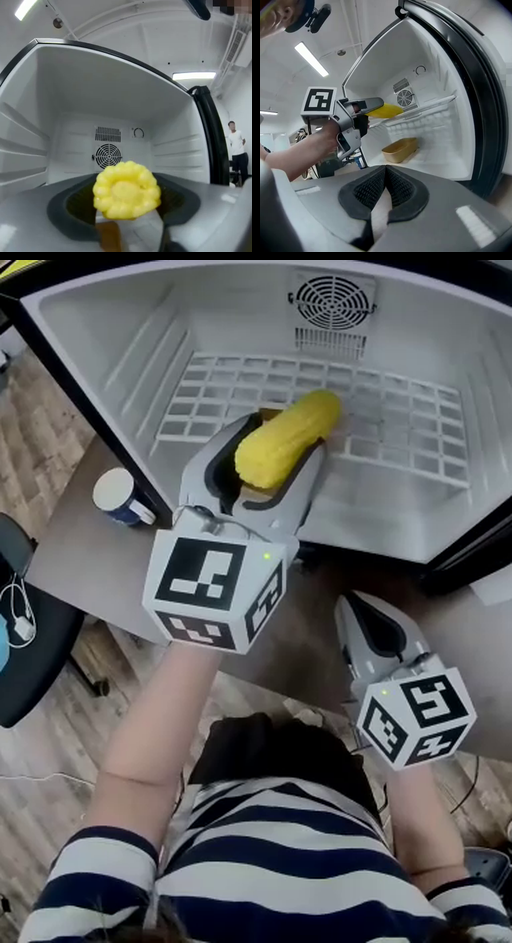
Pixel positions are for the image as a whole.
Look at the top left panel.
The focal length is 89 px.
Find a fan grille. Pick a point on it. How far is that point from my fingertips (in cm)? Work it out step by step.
Where the fingertips would meet: pixel (129, 170), depth ≈ 11.0 cm
Fan grille: pixel (107, 155), depth ≈ 28.1 cm
Ahead = object depth − fingertip depth = 28.1 − 11.0 = 17.1 cm
Right of the fingertips ≈ -5.7 cm
Down from the fingertips ≈ 3.0 cm
Straight-line distance = √(ahead² + right² + down²) = √(17.1² + (-5.7)² + 3.0²) = 18.3 cm
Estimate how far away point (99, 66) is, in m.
0.141
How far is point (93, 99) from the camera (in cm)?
23.2
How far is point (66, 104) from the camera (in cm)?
24.1
